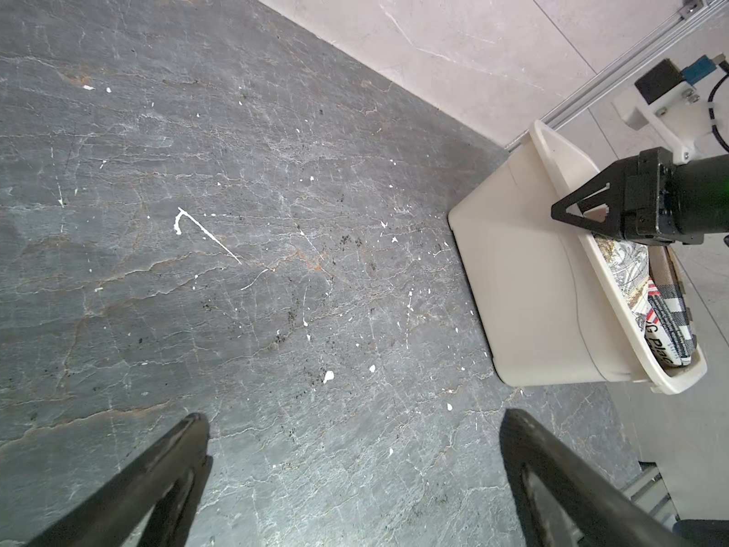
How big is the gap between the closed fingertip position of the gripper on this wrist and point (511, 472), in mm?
47

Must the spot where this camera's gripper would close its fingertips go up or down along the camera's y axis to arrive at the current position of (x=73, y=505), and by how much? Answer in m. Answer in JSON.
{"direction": "down", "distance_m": 0.076}

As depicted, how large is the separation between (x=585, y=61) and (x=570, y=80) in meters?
0.04

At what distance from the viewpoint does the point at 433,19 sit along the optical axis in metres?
0.54

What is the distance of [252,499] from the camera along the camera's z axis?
0.727 feet

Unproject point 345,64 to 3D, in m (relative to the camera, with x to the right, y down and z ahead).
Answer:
(-0.033, -0.336, 0.510)

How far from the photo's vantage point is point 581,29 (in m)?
0.59

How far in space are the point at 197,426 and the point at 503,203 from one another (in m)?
0.43

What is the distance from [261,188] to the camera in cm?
32.0

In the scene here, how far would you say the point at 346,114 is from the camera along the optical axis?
0.45 metres

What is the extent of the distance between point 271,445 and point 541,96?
2.840 feet

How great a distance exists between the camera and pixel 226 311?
0.841ft

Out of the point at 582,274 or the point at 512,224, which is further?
the point at 512,224

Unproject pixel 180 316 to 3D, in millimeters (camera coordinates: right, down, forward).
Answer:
(-144, 31, 236)

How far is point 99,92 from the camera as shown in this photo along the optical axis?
0.850 ft

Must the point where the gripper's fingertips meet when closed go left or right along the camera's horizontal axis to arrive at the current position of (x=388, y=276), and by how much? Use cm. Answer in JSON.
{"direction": "right", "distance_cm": 3.1}

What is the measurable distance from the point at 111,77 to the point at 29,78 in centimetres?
5.7

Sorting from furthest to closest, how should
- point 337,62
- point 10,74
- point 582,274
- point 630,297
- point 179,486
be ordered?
1. point 337,62
2. point 630,297
3. point 582,274
4. point 10,74
5. point 179,486

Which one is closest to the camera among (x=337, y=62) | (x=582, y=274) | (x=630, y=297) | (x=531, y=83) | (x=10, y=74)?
(x=10, y=74)

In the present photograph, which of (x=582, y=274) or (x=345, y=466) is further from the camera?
(x=582, y=274)

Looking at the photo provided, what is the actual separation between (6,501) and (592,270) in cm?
47.8

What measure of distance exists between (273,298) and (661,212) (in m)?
0.33

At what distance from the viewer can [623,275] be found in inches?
14.27

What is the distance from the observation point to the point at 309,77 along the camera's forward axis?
1.433ft

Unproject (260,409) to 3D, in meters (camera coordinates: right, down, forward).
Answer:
(-0.083, 0.101, 0.245)

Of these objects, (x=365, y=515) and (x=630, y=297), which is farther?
(x=630, y=297)

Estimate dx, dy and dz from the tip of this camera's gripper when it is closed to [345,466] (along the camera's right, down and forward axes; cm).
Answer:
(-1.4, 10.7, 17.1)
